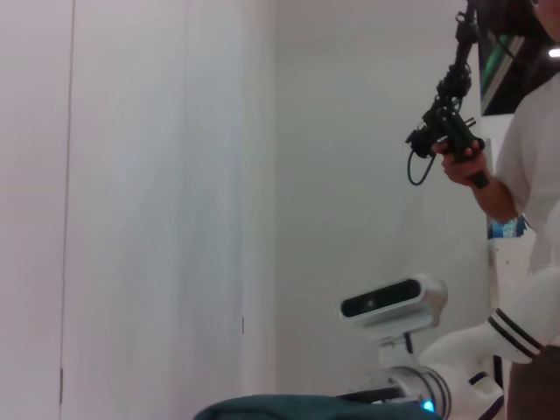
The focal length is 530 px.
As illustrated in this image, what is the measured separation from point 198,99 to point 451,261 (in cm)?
104.8

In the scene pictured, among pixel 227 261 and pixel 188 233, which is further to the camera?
pixel 227 261

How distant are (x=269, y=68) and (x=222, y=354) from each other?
38.29 inches

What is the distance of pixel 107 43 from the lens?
799mm

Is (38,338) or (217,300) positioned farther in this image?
(217,300)

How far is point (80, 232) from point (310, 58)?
4.471 ft

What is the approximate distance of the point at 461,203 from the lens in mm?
1778

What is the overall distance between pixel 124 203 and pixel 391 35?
1364 millimetres

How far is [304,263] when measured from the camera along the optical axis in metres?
1.817

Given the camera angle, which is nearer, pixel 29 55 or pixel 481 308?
pixel 29 55

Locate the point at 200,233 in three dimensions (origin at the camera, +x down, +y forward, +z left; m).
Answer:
(0.044, 1.139, 0.158)

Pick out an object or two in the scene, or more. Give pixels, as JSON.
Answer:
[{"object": "person", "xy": [515, 175]}]

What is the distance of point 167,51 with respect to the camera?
39.42 inches

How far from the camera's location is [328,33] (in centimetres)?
190.1

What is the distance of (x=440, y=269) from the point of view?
176.2 cm

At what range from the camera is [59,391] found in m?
0.674

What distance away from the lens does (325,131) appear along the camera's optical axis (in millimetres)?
1860

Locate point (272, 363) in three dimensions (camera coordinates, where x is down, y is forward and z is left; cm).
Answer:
(48.9, 172.7, 0.7)
